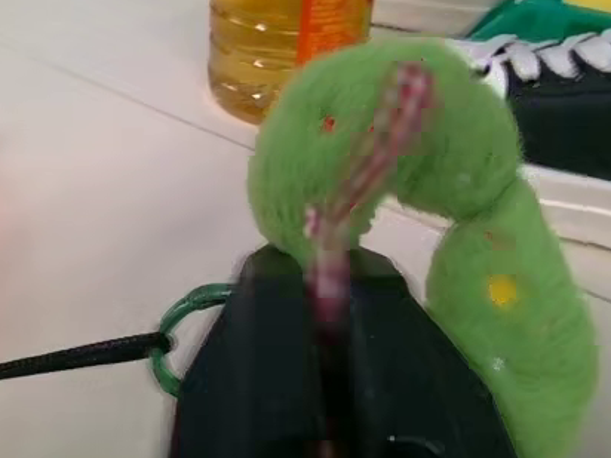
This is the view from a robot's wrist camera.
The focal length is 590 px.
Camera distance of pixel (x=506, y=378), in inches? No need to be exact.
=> 4 inches
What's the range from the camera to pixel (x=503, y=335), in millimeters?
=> 91 millimeters
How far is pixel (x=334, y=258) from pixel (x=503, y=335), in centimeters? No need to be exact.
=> 3 centimeters
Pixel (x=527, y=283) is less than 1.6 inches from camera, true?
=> No
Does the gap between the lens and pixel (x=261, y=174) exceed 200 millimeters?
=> No
